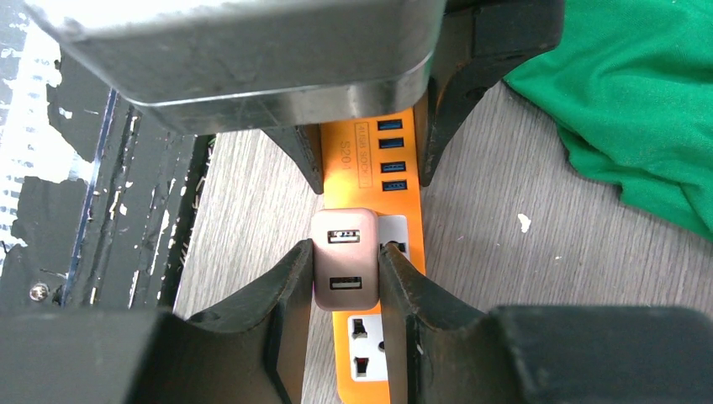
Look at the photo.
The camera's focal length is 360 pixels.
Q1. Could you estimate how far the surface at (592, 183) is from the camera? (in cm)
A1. Somewhere near 20.5 centimeters.

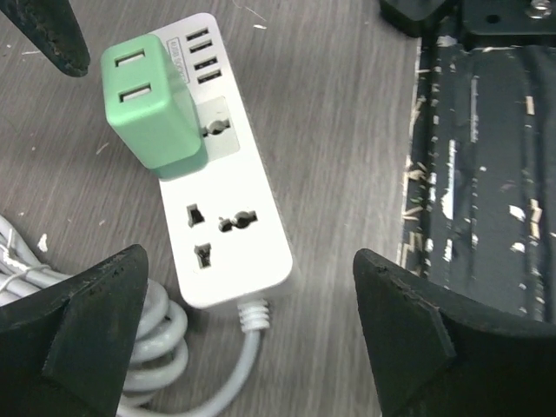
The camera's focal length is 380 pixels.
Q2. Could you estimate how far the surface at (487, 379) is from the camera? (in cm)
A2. Somewhere near 6.6 centimeters.

